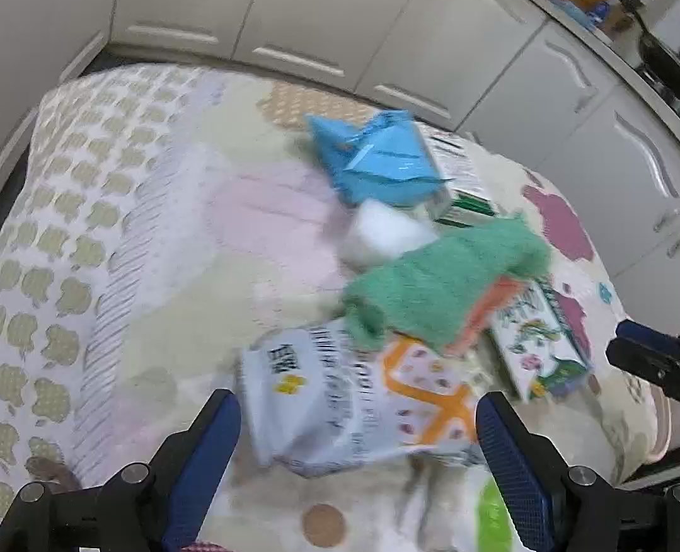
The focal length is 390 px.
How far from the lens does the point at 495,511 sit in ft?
0.54

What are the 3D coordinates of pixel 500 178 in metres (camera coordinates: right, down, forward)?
(0.181, -0.114, 0.408)

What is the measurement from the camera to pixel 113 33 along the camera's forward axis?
95.2 cm

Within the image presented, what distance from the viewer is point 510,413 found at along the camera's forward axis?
0.308 feet

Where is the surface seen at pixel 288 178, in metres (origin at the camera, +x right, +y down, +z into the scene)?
(-0.036, -0.068, 0.264)

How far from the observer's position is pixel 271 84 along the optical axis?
0.32 meters

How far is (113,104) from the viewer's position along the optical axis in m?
0.23

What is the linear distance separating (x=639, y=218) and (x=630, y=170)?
13.5cm

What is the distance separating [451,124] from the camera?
1.46m

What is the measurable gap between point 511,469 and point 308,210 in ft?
0.68

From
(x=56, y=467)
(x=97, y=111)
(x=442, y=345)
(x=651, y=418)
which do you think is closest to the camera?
(x=56, y=467)

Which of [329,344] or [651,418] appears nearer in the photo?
[329,344]

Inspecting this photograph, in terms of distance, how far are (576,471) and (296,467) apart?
0.09 m

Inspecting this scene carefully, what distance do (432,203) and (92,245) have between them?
0.802 ft

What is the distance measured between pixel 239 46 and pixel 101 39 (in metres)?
0.48

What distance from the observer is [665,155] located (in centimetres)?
65.3

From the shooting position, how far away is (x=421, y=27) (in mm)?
1095

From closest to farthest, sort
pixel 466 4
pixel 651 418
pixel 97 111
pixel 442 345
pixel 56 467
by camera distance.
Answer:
pixel 56 467, pixel 442 345, pixel 97 111, pixel 651 418, pixel 466 4

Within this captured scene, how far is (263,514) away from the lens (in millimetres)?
144

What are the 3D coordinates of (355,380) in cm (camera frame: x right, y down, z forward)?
(0.7, 4.7, 17.3)

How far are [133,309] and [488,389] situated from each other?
0.22 m

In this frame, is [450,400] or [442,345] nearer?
[450,400]
